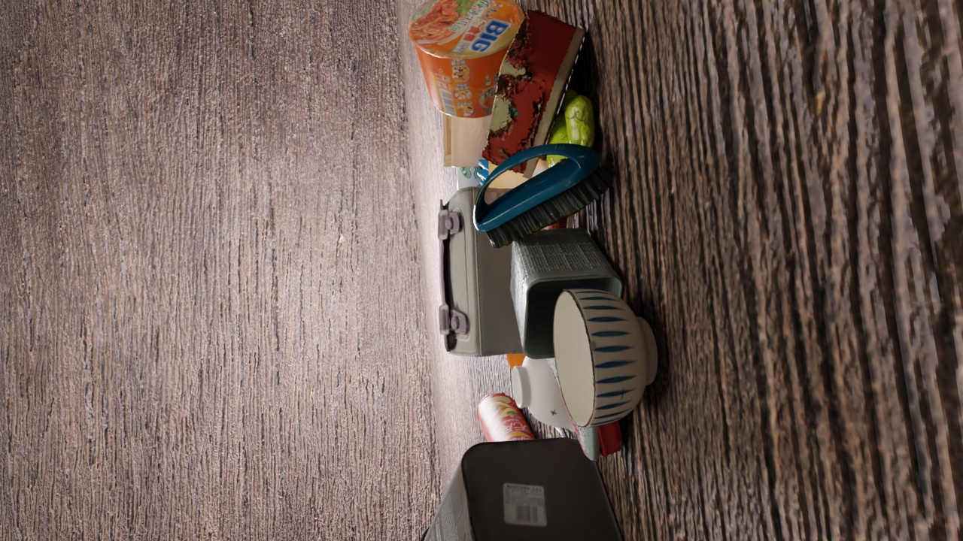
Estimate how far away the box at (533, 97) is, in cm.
71.2
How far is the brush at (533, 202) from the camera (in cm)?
64.8
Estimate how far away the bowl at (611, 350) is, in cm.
58.3
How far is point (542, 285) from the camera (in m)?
0.634
